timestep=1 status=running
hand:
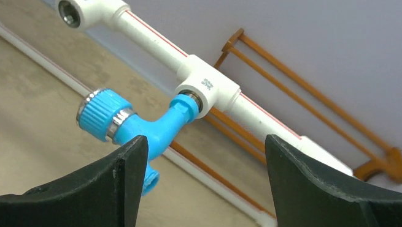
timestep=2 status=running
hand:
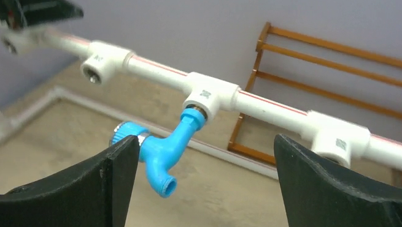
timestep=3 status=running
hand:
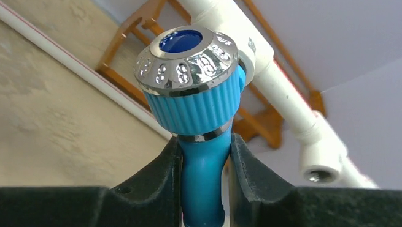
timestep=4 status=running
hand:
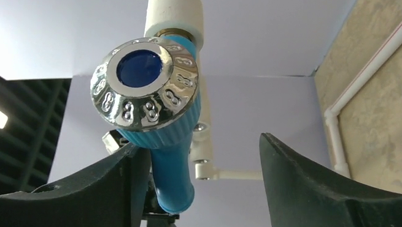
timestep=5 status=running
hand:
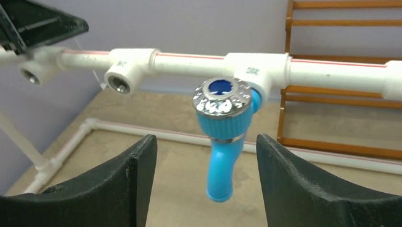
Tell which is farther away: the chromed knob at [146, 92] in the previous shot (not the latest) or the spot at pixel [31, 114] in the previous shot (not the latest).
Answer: the spot at pixel [31, 114] in the previous shot (not the latest)
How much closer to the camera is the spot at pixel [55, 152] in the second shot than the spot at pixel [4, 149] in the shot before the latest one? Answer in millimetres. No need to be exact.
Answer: 1846 mm
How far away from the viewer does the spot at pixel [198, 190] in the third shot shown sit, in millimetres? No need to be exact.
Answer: 115 mm
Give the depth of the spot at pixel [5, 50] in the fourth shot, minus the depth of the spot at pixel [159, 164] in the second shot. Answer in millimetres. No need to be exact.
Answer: 670 mm
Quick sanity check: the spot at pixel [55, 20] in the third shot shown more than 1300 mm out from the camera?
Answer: no
